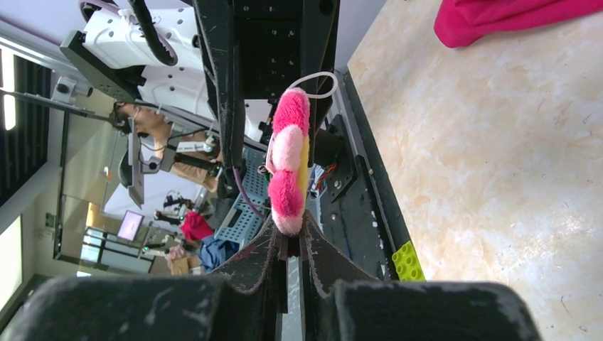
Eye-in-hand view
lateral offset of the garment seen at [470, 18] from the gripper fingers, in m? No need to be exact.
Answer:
right 0.18 meters
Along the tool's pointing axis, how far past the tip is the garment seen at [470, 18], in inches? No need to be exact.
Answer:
about 10 inches
